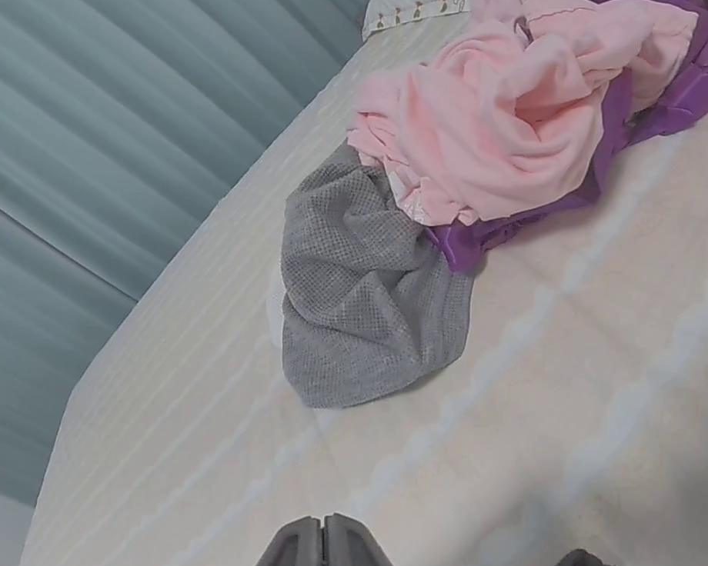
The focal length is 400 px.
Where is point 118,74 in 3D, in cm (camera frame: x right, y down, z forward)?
(-75.9, -70.8, 111.1)

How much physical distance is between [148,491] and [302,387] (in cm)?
28.6

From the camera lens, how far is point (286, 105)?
1355 mm

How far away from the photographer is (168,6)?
1.076 meters

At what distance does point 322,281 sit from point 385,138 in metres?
0.106

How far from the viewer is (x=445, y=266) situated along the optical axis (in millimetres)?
273

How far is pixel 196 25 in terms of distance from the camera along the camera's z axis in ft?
3.726

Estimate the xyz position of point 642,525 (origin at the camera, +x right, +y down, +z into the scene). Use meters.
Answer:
(0.118, 0.093, 0.124)

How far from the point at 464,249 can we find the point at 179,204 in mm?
1338

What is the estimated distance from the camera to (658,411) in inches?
5.78

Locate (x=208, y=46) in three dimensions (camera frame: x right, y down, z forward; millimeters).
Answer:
(-466, -799, 1179)

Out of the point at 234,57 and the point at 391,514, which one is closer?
the point at 391,514

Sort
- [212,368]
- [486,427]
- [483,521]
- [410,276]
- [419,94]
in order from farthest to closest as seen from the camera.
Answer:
[212,368], [410,276], [419,94], [486,427], [483,521]

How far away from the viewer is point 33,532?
2.189 feet

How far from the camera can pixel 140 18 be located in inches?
41.71

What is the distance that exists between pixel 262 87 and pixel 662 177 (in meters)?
1.347

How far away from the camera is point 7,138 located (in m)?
1.042

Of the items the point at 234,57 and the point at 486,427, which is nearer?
the point at 486,427

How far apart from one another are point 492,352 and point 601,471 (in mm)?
91

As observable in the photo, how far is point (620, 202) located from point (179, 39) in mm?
1389

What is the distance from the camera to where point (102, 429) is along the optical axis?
66.8 centimetres

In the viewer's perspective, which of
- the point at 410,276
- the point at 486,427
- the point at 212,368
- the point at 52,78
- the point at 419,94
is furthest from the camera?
the point at 52,78

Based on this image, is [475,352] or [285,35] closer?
[475,352]
